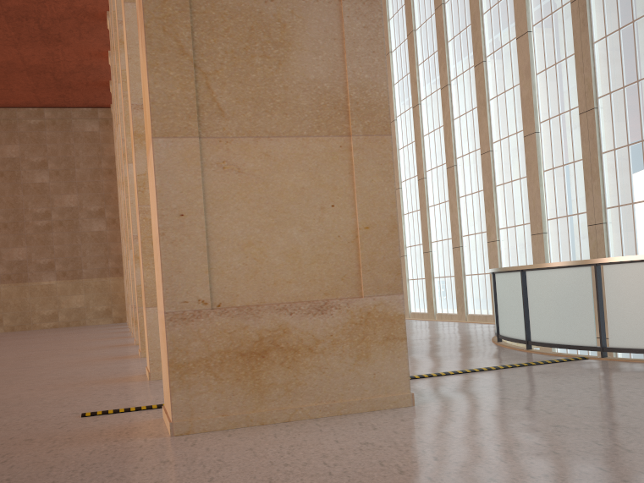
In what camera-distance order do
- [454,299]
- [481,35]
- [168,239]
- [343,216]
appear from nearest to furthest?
1. [168,239]
2. [343,216]
3. [481,35]
4. [454,299]

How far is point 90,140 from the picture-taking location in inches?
2408

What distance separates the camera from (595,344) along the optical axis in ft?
42.9

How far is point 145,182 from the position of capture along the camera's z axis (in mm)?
15405

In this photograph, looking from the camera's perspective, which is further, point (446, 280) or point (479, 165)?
point (446, 280)

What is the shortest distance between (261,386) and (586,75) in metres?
17.8

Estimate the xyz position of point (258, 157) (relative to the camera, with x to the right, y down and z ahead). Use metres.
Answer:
(-0.78, -1.03, 9.33)

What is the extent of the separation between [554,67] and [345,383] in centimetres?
1873

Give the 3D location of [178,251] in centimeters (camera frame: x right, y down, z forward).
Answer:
(-170, 12, 896)

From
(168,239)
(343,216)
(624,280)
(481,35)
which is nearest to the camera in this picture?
(168,239)

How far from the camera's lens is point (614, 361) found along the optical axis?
40.8ft

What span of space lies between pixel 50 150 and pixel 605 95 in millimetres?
48429

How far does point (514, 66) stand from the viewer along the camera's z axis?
2732 cm

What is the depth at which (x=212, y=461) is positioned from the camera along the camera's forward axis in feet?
23.8

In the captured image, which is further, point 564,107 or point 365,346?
point 564,107

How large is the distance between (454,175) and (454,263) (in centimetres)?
381

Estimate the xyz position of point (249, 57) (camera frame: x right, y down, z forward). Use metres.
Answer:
(-0.89, -2.27, 9.40)

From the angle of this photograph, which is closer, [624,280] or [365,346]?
[365,346]

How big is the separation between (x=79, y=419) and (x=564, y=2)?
2031 centimetres

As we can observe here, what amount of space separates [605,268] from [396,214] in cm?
511

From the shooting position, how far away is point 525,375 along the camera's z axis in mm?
11624

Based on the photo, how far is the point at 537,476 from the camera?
5.75 metres

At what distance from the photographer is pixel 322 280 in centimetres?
942
